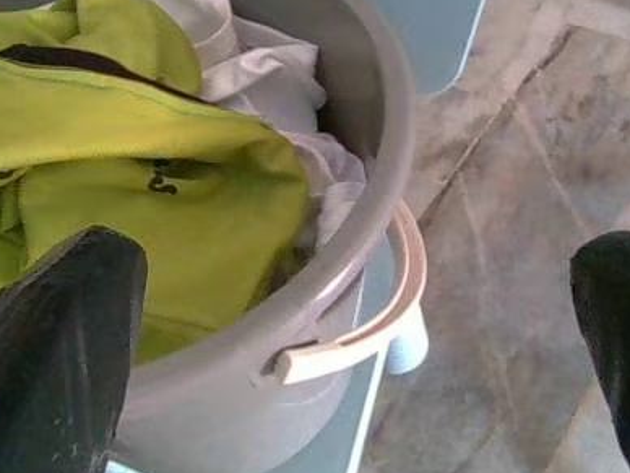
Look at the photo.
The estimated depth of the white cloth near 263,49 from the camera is 0.395 m.
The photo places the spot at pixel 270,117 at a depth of 0.405 m.
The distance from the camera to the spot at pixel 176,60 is 0.362 m.
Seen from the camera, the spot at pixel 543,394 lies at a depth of 0.831 m.
